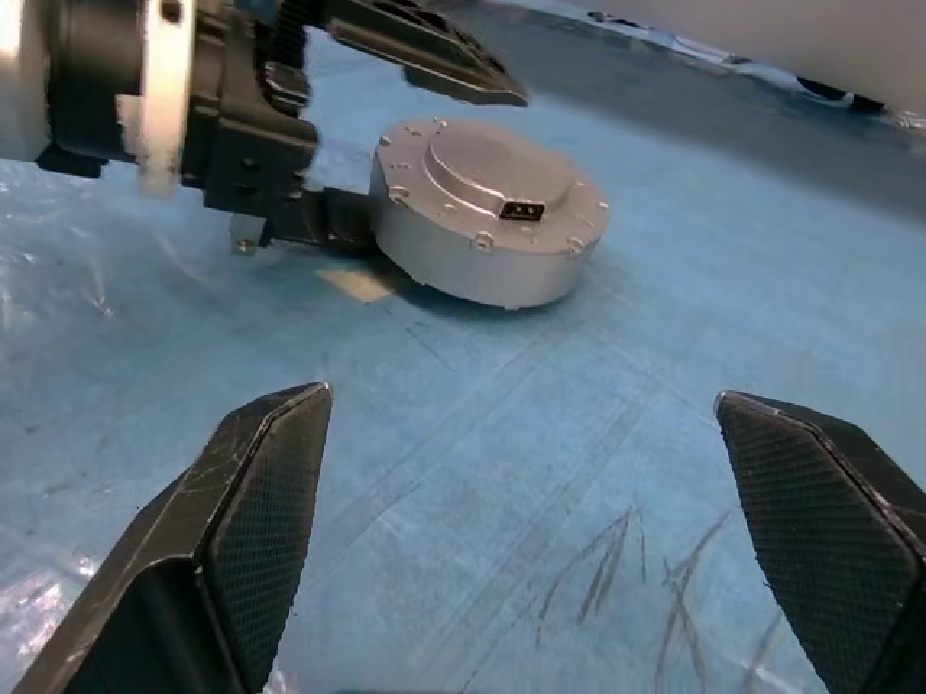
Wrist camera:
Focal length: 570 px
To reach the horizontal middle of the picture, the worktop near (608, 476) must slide left.
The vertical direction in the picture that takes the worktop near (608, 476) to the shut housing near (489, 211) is up.
